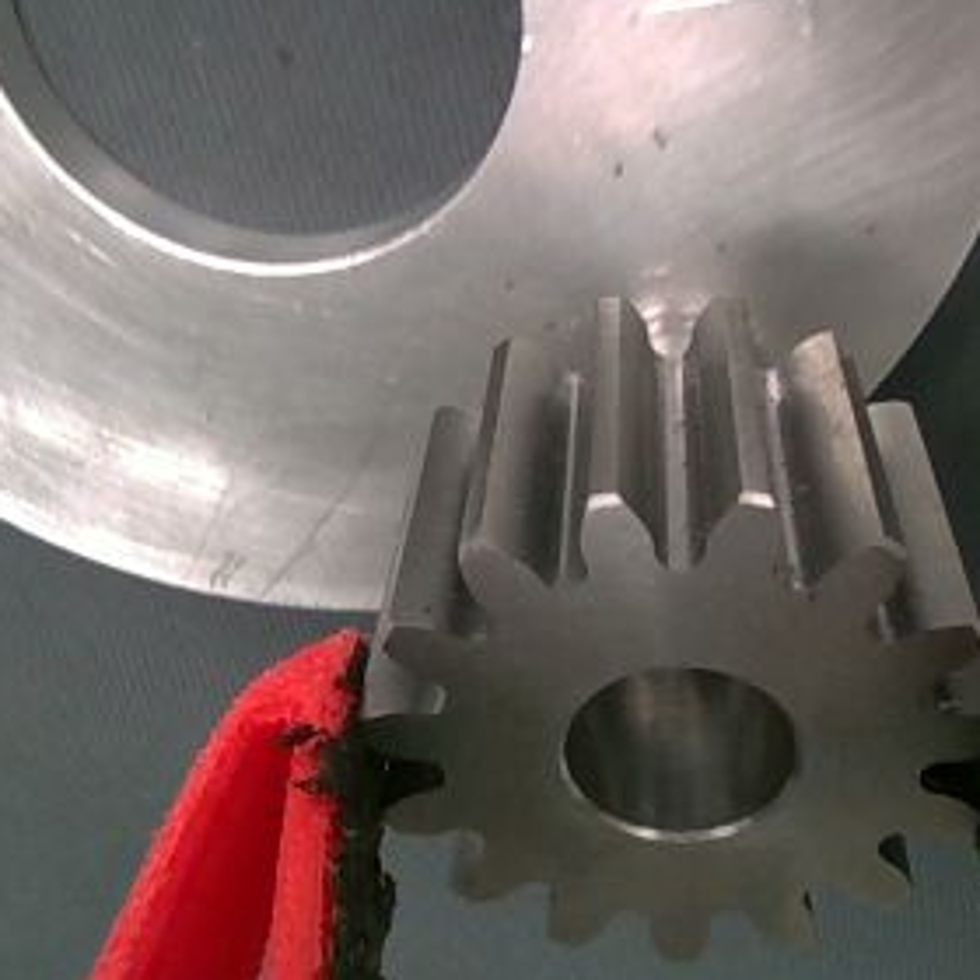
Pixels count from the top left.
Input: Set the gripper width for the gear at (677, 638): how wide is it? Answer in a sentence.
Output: The real-world width of the gear at (677, 638) is close to 3.9 cm.
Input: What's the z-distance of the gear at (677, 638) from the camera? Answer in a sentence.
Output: The gear at (677, 638) sits 8.2 cm from the camera.
